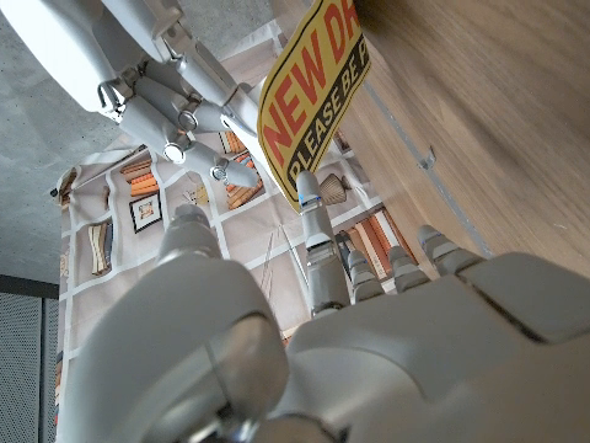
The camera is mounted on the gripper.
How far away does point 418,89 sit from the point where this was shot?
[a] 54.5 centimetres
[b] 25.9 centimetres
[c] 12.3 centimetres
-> [b] 25.9 centimetres
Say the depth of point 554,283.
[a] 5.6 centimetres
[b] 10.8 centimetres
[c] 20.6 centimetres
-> [a] 5.6 centimetres
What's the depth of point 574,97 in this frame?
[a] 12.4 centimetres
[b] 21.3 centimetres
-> [a] 12.4 centimetres
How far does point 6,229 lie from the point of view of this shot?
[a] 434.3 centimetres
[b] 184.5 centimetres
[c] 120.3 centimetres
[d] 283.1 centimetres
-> [c] 120.3 centimetres
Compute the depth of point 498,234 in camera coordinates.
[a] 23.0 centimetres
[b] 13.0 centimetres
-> [a] 23.0 centimetres
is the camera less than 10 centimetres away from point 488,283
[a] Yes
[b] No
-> [a] Yes
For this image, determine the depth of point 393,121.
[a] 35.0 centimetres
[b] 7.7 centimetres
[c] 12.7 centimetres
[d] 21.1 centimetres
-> [a] 35.0 centimetres
